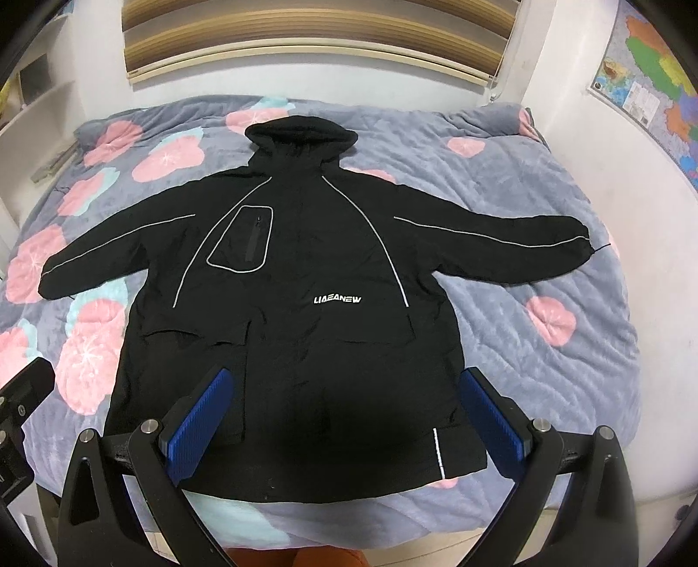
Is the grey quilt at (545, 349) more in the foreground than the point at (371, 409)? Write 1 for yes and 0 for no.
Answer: 0
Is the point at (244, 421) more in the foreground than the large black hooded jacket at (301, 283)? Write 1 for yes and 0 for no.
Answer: 1
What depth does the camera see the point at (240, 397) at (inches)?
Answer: about 11.6 in
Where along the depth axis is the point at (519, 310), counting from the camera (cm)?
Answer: about 43.8 cm
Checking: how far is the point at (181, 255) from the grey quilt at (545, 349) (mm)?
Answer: about 683 mm
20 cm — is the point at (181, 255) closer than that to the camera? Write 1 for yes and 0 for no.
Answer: 0
